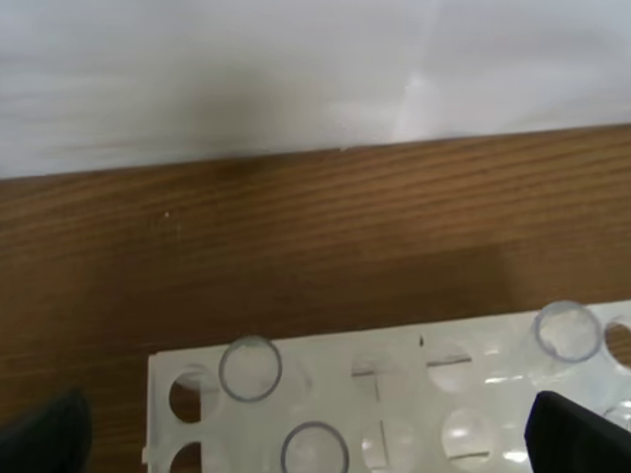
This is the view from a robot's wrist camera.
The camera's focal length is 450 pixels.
<question>Is the arm lined up on the rack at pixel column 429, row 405, give or take 4.3 centimetres? Answer yes or no.</question>
<answer>No.</answer>
<question>What's the camera depth reading for the rack?</question>
<answer>15 centimetres.</answer>
